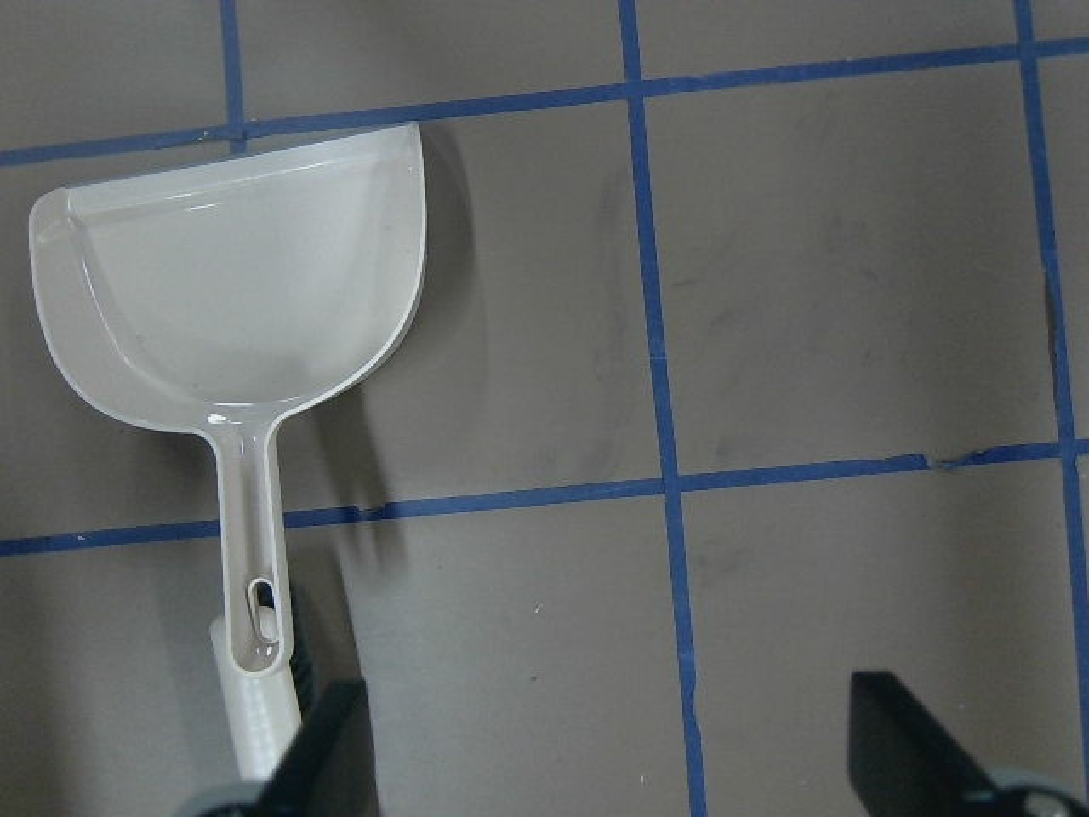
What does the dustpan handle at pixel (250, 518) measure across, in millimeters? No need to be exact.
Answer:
31 millimetres
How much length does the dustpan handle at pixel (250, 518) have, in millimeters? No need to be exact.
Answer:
126 millimetres
